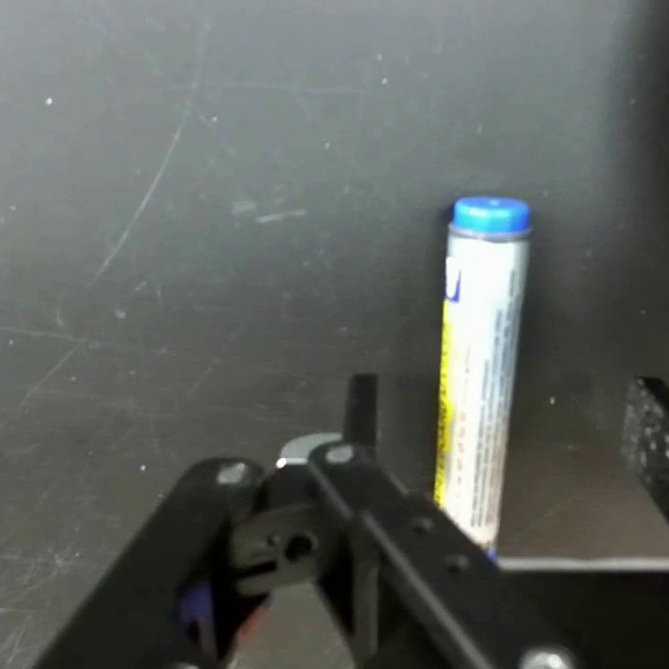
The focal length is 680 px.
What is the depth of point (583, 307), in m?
0.18
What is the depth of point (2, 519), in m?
0.18
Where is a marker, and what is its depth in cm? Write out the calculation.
Position in the image: (483, 353)
Edges: (441, 370), (514, 376)
Size in the image = √((514 - 441)² + (376 - 370)²) = 73 px
Real size ≈ 1.9 cm
Depth = focal length · real size / size in the image = 680 · 1.9 / 73 = 17.7 cm
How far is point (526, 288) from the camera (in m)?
0.17
